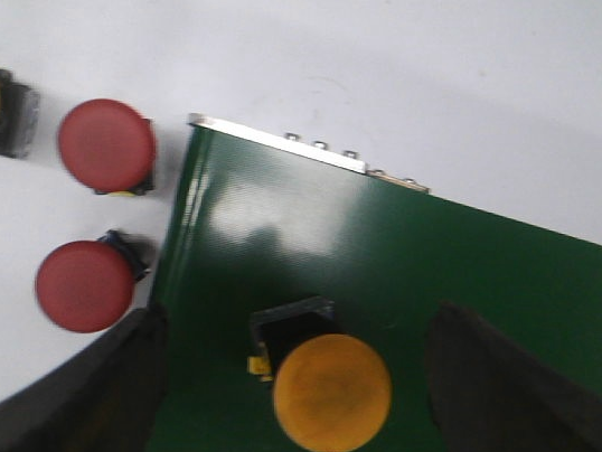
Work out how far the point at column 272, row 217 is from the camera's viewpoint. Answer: 24 cm or so.
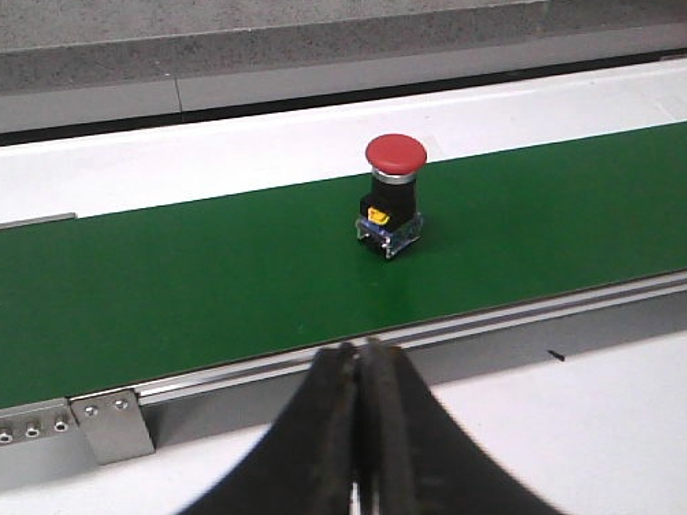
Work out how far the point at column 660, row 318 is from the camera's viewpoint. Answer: 50 cm or so.
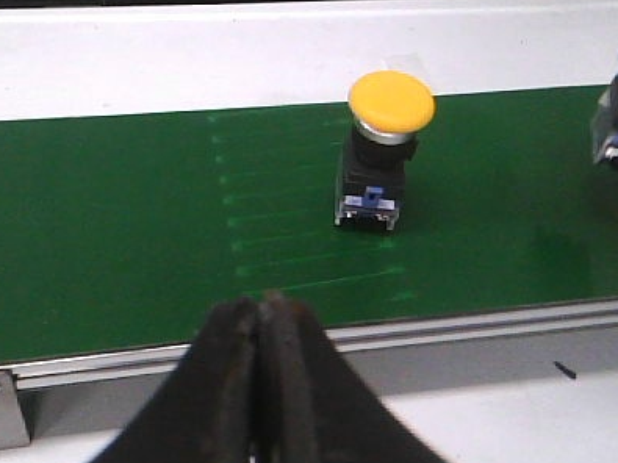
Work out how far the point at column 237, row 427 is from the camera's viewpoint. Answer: 8 cm or so.
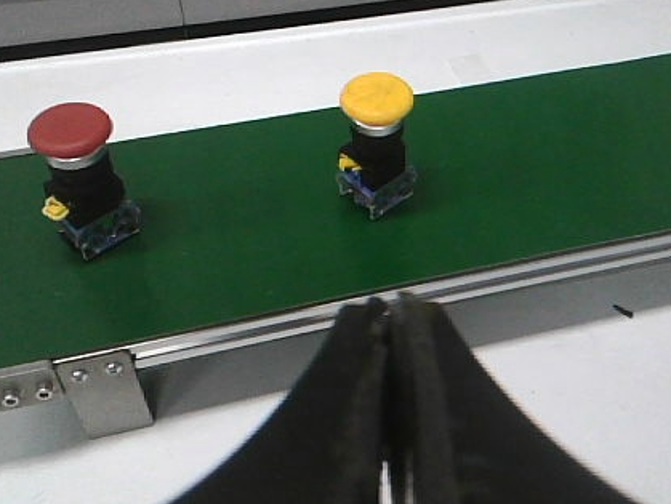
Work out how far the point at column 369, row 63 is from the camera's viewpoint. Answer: 64 cm or so.
